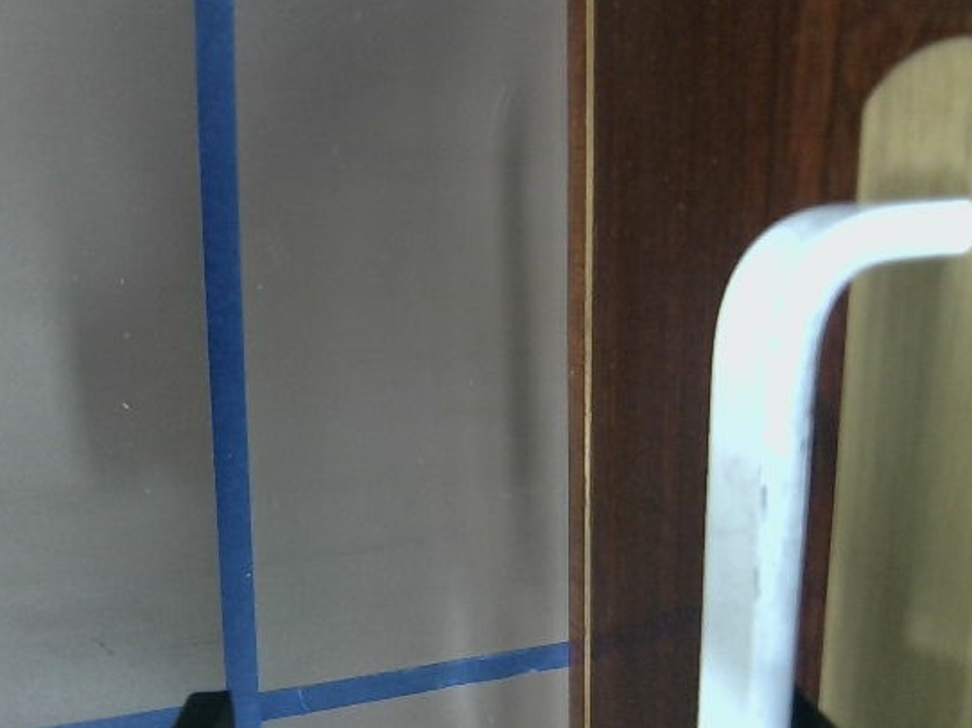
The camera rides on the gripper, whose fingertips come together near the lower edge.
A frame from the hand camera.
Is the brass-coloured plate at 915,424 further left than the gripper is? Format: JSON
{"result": false}
